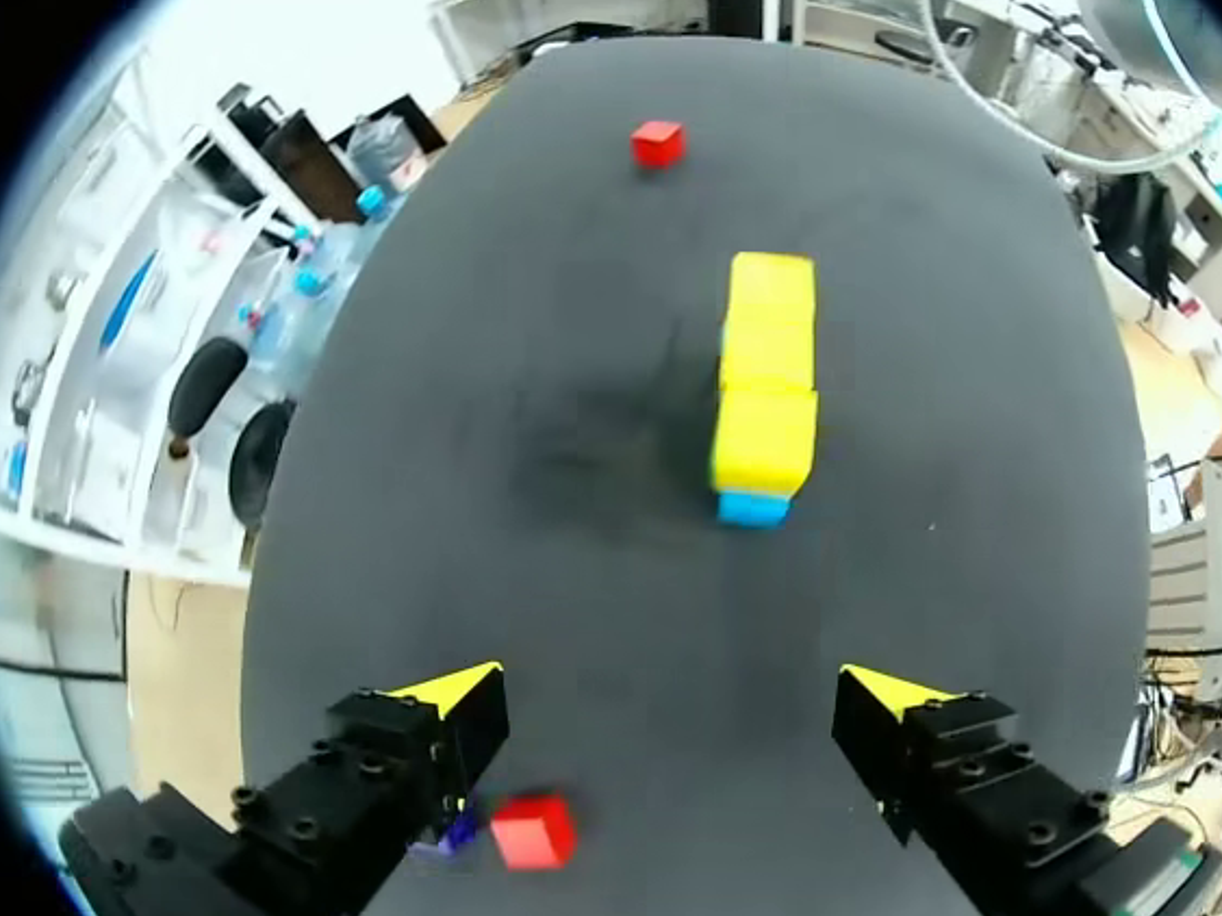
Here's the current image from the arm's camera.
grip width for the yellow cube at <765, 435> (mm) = 33
